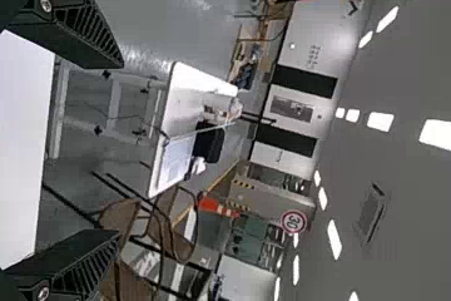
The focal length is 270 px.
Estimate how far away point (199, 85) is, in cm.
139.7
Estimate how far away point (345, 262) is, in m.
4.35
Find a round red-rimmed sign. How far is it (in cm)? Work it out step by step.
Location: (293, 217)
Edges: (281, 221), (306, 221)
Size in the image = 306 - 281 = 25 px
Real size ≈ 44.0 cm
Distance from the camera = focal length × real size / size in the image = 270 × 44.0 / 25 = 475.2 cm
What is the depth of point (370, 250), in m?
3.63
